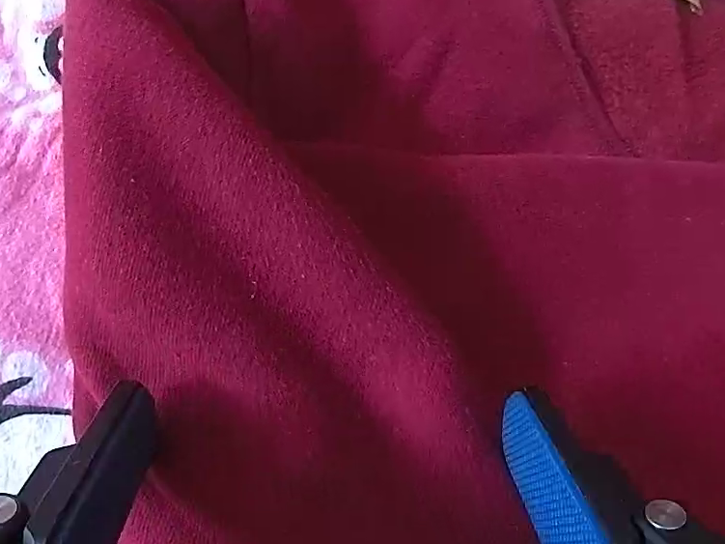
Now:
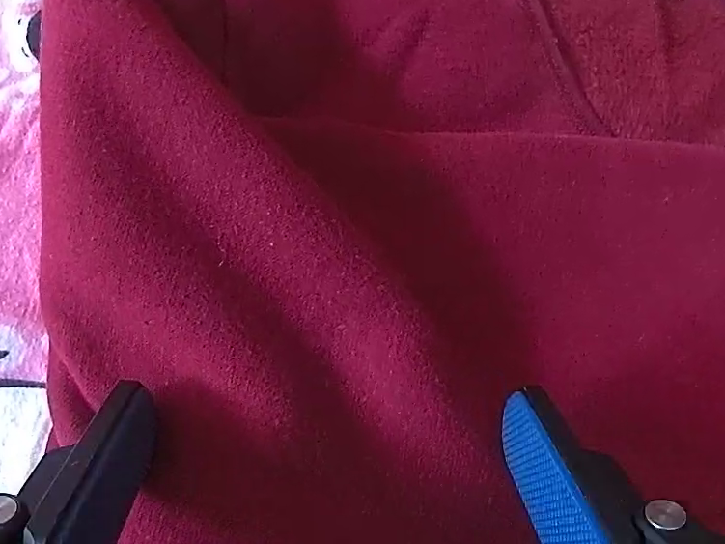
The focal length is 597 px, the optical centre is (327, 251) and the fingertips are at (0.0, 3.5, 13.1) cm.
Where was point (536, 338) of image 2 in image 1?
[559, 360]
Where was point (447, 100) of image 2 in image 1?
[471, 122]
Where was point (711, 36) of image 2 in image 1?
out of view
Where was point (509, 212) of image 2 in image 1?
[533, 235]
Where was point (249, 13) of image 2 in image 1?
[273, 36]
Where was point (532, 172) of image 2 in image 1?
[556, 194]
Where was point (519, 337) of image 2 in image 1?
[542, 359]
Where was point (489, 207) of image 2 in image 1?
[514, 231]
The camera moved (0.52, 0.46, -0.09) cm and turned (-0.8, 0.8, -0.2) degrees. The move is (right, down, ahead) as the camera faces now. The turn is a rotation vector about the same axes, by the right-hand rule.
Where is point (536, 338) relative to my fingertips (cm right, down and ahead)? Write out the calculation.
In image 1: (559, 360)
Lens distortion: too large to triangulate
Depth ~ 13.6 cm
Right of the camera ~ 5.0 cm
Down from the camera ~ 2.1 cm
Offset = (right, down, depth) - fingertips = (5.0, 2.1, 13.6) - (0.0, 3.5, 13.1) = (5.0, -1.4, 0.5) cm
Between the fingers? no
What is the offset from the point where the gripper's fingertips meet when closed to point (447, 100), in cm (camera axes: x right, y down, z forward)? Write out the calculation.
In image 1: (471, 122)
Lens distortion: too large to triangulate
Depth ~ 17.5 cm
Right of the camera ~ 3.7 cm
Down from the camera ~ -4.6 cm
Offset = (right, down, depth) - fingertips = (3.7, -4.6, 17.5) - (0.0, 3.5, 13.1) = (3.7, -8.1, 4.4) cm
Between the fingers? no
